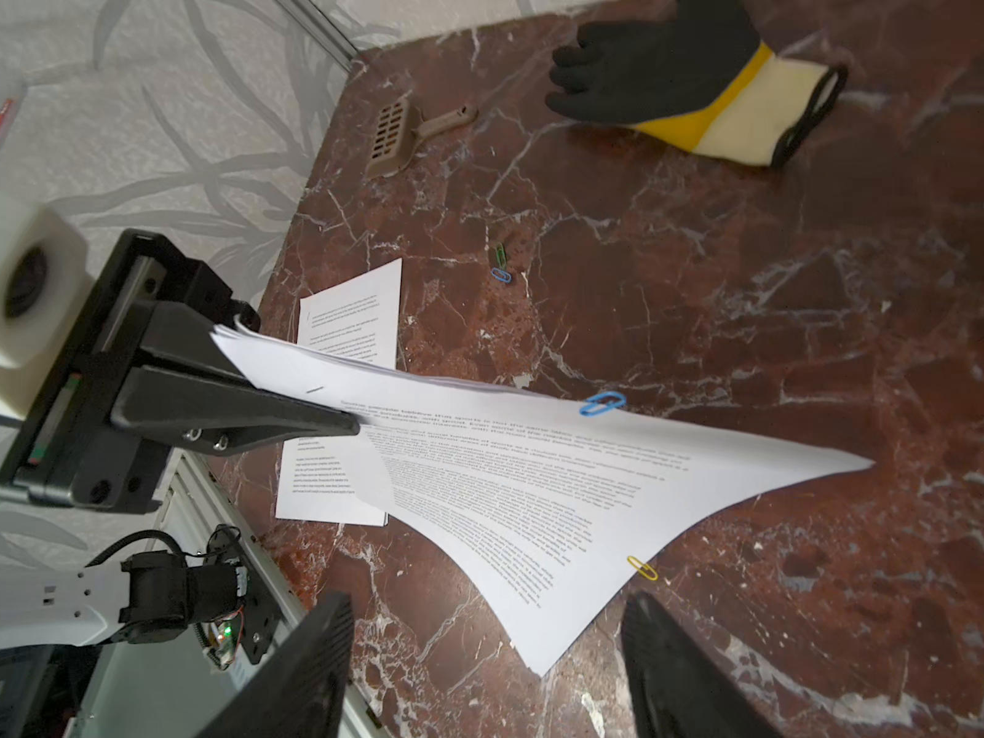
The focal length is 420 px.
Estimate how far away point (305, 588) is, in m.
0.500
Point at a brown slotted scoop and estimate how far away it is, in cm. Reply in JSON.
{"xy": [401, 126], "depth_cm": 54.5}
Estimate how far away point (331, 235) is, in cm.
63.2
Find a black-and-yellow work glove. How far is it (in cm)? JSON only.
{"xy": [689, 80], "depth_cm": 32.7}
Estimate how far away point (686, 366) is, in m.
0.311
